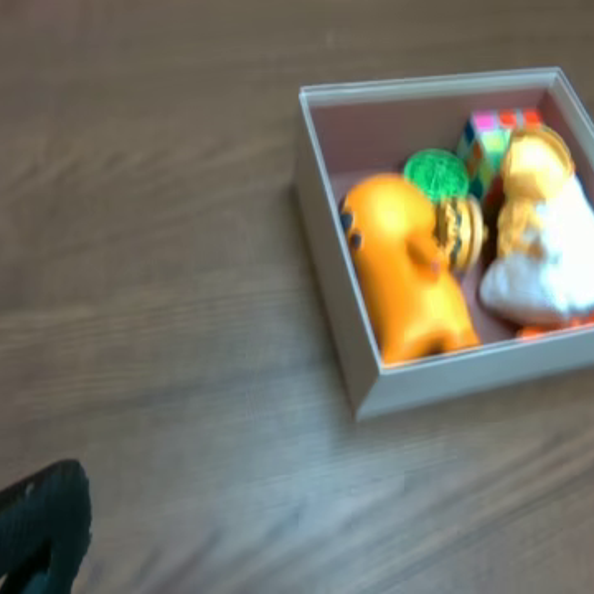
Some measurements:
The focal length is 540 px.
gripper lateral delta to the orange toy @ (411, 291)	35 mm to the right
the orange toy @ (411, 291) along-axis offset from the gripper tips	215 mm
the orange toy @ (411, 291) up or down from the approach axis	down
